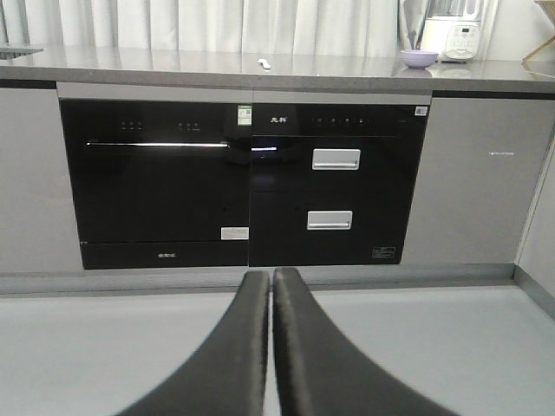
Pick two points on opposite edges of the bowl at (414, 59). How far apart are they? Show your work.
Physical size ≈ 10.8 cm
Endpoints: (403, 59), (435, 59)
Apparent size = 435 - 403 = 32 px
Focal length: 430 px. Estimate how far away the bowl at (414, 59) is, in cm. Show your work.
Distance from the camera = focal length · physical size / apparent size = 430 · 10.8 / 32 = 145.1 cm
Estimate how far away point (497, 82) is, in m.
1.394
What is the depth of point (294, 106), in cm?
137.3
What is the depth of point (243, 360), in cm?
7.4
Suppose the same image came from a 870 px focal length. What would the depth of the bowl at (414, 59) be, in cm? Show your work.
Distance from the camera = focal length · physical size / apparent size = 870 · 10.8 / 32 = 293.6 cm
